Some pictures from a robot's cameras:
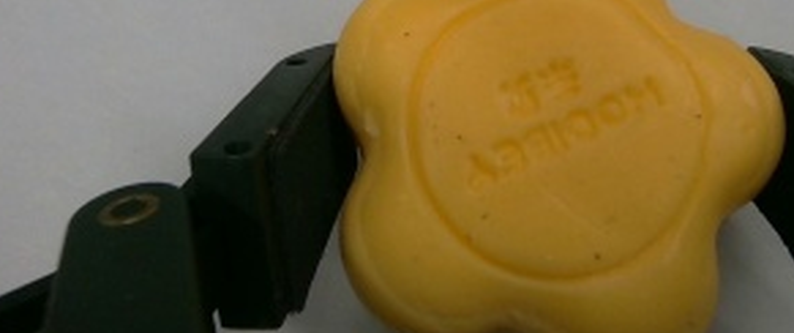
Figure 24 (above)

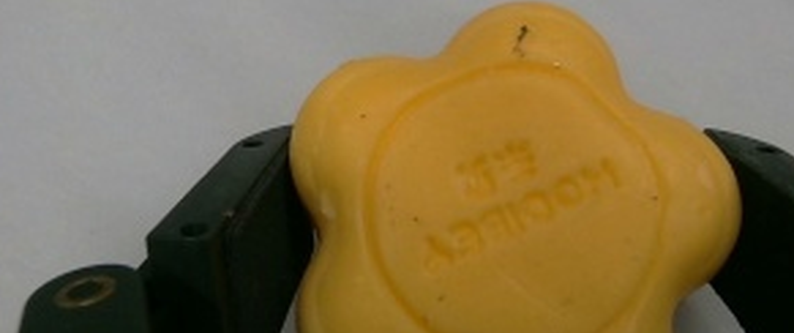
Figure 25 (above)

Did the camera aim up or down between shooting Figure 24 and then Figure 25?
up
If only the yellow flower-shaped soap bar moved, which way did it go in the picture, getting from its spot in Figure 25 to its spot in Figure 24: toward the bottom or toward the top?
toward the top
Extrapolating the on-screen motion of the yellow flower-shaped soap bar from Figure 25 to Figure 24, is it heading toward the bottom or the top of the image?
the top
